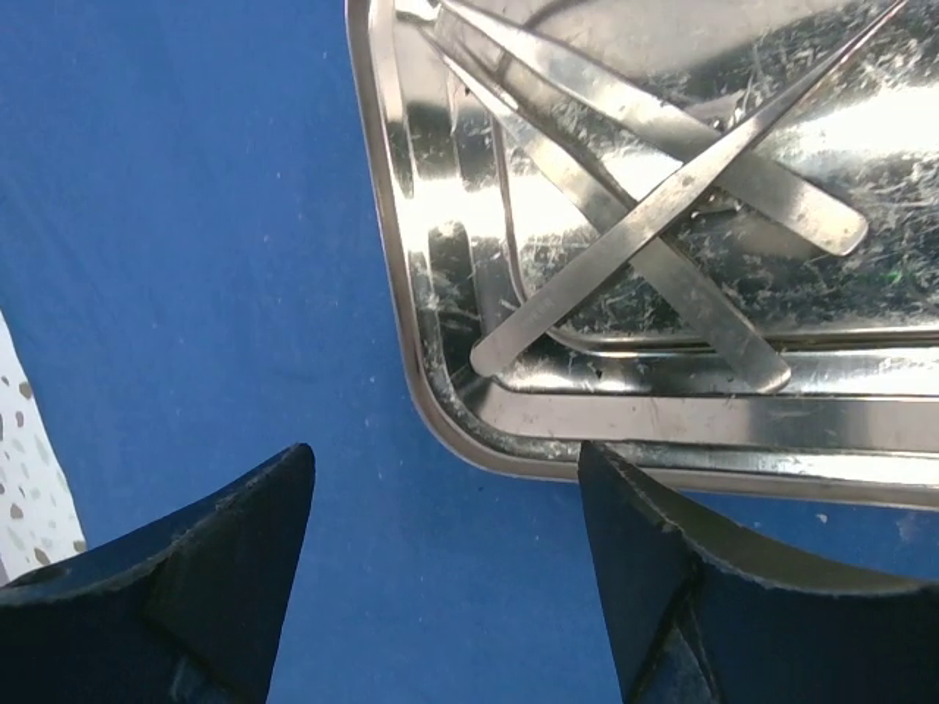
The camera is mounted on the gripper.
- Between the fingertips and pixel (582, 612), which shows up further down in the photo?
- pixel (582, 612)
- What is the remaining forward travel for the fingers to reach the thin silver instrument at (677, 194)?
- 0.04 meters
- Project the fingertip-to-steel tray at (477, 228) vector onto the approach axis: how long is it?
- 0.06 meters
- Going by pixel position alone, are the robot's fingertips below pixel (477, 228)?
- yes
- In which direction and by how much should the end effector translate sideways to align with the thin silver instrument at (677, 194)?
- 0.06 meters right
